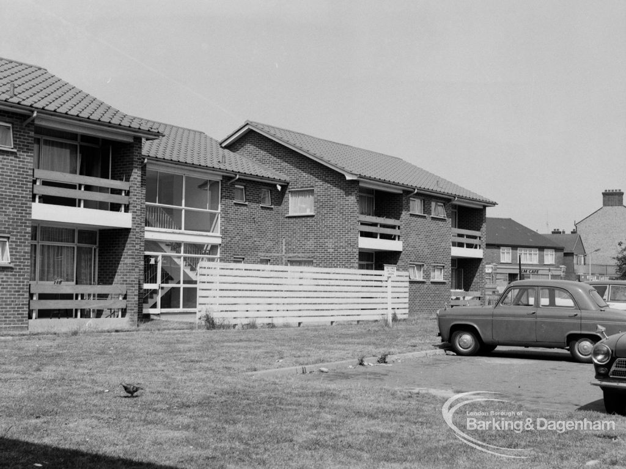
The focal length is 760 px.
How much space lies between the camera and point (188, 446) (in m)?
6.54

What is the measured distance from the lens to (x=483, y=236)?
40031mm

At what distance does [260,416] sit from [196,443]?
1360mm

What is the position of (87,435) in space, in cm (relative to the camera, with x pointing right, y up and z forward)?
(-199, -178, 672)

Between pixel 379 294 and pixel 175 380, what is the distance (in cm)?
1816

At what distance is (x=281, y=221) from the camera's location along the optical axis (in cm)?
3183

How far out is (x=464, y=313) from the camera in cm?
1522

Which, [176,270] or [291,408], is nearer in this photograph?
[291,408]

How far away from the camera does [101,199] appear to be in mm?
21281

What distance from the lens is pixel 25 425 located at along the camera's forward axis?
6.93 m

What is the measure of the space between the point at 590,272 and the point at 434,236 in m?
45.9

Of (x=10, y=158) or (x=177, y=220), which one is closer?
(x=10, y=158)

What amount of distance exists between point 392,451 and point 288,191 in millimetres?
25634

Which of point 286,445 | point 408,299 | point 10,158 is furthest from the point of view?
point 408,299

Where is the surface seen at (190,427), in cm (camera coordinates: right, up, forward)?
(-117, -184, 727)

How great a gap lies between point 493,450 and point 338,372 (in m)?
5.44

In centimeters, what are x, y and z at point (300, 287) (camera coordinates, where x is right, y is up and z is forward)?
(-40, -170, 2438)

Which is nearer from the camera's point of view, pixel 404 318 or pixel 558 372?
pixel 558 372

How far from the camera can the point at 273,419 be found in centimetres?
778

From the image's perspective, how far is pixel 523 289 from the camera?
14727 mm

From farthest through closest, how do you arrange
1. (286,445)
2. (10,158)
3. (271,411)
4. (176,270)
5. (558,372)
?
(176,270)
(10,158)
(558,372)
(271,411)
(286,445)

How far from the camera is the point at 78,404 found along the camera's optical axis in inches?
320

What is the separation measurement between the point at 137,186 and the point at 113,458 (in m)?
16.9
